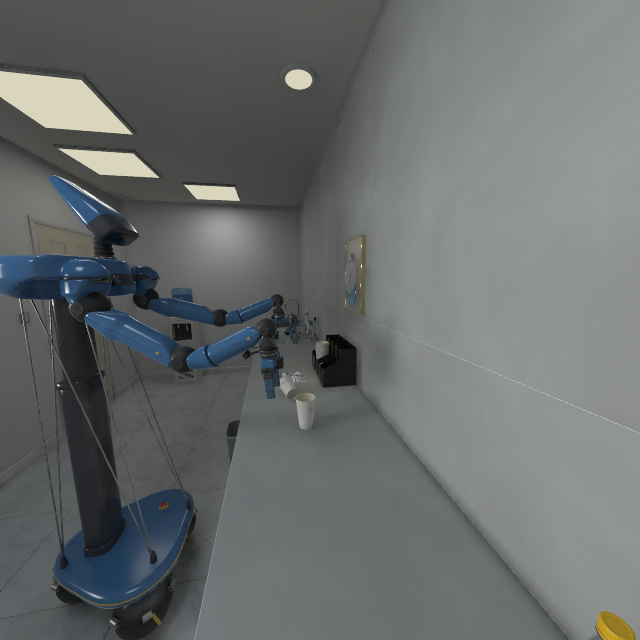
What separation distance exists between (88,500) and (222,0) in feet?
7.09

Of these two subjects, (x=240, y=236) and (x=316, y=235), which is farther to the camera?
(x=240, y=236)

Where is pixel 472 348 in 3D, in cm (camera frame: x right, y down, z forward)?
(38.9, 7.3, 67.8)

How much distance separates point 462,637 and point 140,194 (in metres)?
4.54

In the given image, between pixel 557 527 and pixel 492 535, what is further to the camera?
pixel 492 535

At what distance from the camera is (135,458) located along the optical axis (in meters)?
2.25

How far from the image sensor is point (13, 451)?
205.9cm

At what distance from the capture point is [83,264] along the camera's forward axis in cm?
87.1

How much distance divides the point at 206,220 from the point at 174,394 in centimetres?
249.0

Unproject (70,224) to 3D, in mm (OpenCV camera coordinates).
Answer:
(-2573, -985, 2745)

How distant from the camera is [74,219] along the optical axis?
9.203 ft

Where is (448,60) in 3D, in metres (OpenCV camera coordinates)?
(0.350, -0.707, 0.725)

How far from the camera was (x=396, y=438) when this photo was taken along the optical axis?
107.2 cm

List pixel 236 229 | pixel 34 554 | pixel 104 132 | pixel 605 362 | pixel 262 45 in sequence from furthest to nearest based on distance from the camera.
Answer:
pixel 236 229 → pixel 104 132 → pixel 34 554 → pixel 262 45 → pixel 605 362

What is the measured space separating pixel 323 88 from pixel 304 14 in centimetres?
45.5

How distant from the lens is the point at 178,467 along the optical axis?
214.1 centimetres

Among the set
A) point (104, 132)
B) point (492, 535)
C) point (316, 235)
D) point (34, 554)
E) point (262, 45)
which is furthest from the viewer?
point (316, 235)

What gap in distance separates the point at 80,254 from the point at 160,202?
1345 millimetres

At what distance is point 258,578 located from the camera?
57.5 centimetres

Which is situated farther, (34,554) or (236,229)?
(236,229)

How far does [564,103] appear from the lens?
450mm

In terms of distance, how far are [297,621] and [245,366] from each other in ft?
13.13

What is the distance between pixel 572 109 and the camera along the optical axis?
439 mm
